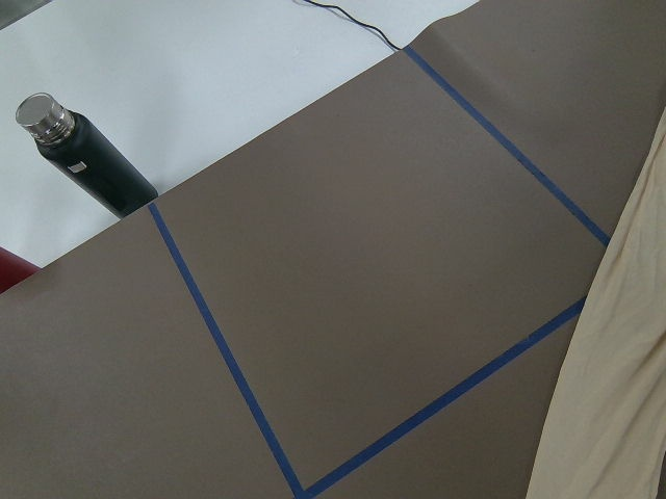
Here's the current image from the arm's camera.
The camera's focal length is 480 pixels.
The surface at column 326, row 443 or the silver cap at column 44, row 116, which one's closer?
The surface at column 326, row 443
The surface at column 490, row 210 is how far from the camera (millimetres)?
Approximately 545 mm
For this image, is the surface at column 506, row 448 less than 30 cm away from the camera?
No
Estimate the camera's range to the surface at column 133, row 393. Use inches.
Approximately 20.8 in
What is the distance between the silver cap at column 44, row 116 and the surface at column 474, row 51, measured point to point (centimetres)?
Approximately 53.7 cm
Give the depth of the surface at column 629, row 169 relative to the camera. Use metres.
Approximately 0.536 m
